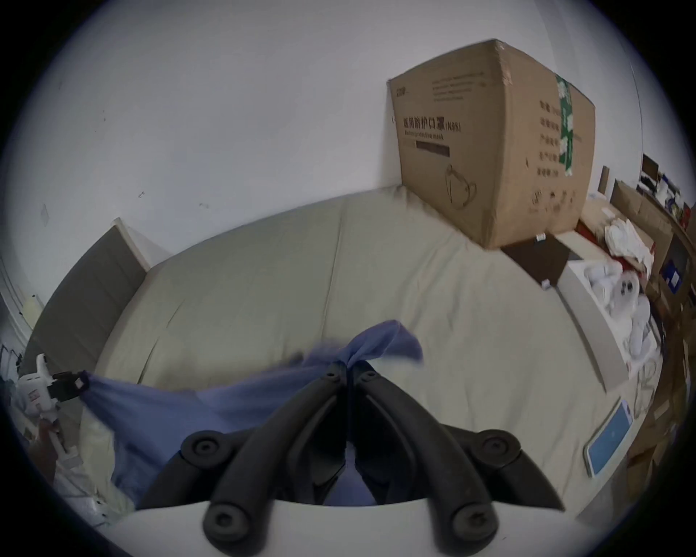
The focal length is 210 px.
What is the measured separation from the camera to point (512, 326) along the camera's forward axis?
280 millimetres

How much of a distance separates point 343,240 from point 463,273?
1.066 ft

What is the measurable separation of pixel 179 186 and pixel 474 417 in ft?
4.027

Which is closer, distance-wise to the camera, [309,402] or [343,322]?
[309,402]

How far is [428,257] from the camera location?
0.453m

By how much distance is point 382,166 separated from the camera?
83.5cm

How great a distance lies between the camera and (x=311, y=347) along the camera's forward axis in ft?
1.087

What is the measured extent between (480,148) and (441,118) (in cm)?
17.7

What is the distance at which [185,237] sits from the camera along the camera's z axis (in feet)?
2.772

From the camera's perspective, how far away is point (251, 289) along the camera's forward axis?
480 millimetres

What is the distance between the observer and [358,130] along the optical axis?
71.6 centimetres

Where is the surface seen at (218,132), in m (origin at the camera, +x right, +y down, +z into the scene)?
(-0.531, -0.600, 0.593)

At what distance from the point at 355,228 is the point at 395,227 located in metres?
0.119

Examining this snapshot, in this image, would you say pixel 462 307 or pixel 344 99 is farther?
pixel 344 99

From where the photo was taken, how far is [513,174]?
310 mm

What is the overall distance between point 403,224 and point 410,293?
282 millimetres

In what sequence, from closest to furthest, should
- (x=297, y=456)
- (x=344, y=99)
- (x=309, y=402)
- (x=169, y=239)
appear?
1. (x=297, y=456)
2. (x=309, y=402)
3. (x=344, y=99)
4. (x=169, y=239)

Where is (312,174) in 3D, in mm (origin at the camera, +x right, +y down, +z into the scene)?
(-152, -448, 809)

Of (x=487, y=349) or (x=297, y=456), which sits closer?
(x=297, y=456)

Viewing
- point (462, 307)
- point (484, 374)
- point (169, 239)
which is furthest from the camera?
point (169, 239)

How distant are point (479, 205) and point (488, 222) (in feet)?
0.167

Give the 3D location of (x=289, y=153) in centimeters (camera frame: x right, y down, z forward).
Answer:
(-24.2, -51.7, 73.1)

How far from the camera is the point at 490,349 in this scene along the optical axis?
264 mm
